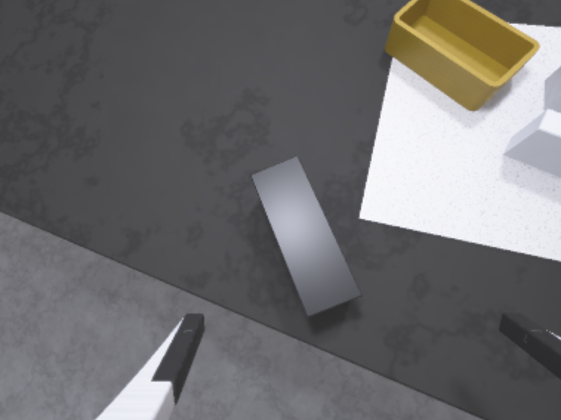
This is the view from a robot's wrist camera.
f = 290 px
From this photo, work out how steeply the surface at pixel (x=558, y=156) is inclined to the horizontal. around 90 deg
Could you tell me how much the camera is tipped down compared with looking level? around 73 deg
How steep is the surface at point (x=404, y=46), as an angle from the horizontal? around 90 deg
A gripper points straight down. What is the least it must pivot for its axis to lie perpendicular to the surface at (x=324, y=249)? around 0 deg
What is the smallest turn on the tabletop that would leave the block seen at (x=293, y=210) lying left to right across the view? around 68 deg
